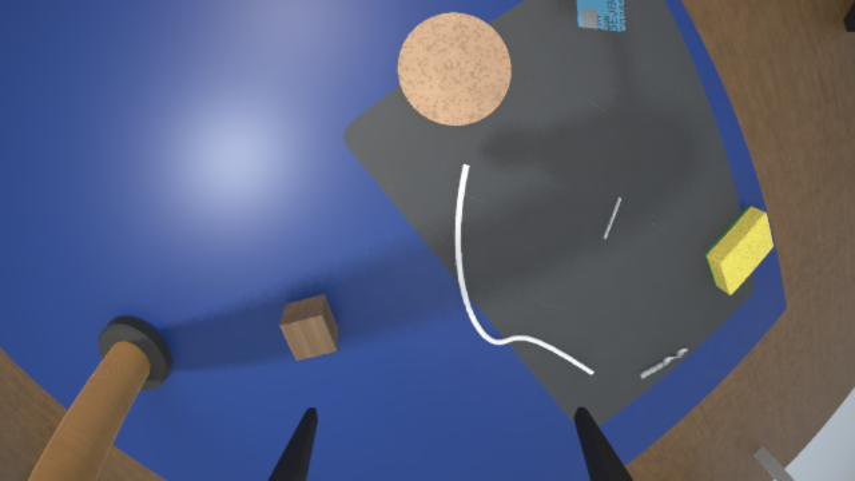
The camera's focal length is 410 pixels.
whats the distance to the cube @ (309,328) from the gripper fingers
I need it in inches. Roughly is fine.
Straight-line range from the fingertips to the cube @ (309,328): 10 in.

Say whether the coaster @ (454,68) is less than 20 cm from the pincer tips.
No

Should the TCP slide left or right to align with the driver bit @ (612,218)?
Relative to the end effector, the driver bit @ (612,218) falls on the right.

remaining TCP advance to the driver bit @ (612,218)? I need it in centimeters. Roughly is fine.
The approach depth from the fingertips to the driver bit @ (612,218) is about 29 cm.

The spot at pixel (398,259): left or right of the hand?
Horizontally, the spot at pixel (398,259) is offset from the gripper to the left.

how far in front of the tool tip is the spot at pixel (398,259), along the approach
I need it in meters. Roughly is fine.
The forward distance from the fingertips along the gripper's pointing direction to the spot at pixel (398,259) is 0.25 m.

